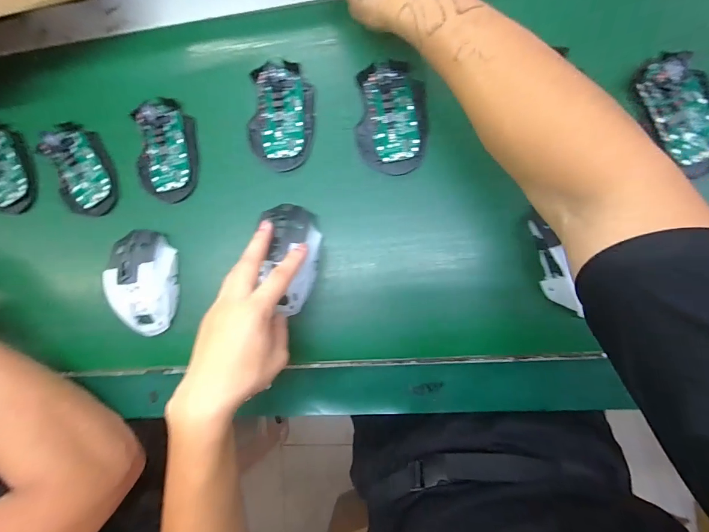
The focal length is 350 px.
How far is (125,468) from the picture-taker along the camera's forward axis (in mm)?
370

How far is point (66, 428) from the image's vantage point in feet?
1.125

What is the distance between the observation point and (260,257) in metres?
0.334

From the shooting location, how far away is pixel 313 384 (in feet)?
1.261

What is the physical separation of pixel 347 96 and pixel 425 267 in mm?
204

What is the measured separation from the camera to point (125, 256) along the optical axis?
1.263 ft

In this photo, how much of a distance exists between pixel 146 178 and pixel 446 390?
409mm

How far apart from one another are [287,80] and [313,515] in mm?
1252

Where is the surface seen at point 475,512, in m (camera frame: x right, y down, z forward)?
(0.102, 0.208, 0.297)

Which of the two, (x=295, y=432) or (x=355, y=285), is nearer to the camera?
(x=355, y=285)

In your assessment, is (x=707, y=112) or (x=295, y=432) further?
(x=295, y=432)

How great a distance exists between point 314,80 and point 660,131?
34.6cm

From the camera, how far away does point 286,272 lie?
32.2 cm

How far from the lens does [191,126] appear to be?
1.347 feet

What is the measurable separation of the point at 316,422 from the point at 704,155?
1127mm

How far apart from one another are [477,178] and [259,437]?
98.5 cm

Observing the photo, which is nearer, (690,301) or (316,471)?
(690,301)

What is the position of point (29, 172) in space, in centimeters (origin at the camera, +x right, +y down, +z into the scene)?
(-39.6, -11.4, 42.9)

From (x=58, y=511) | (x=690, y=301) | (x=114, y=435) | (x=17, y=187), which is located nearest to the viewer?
(x=690, y=301)

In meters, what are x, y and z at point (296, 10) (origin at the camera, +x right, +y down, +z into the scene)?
(-0.066, -0.292, 0.403)

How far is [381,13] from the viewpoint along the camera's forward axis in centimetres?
29.9

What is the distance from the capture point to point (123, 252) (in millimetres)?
387

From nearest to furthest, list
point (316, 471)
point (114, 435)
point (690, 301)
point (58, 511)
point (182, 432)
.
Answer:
1. point (690, 301)
2. point (182, 432)
3. point (58, 511)
4. point (114, 435)
5. point (316, 471)
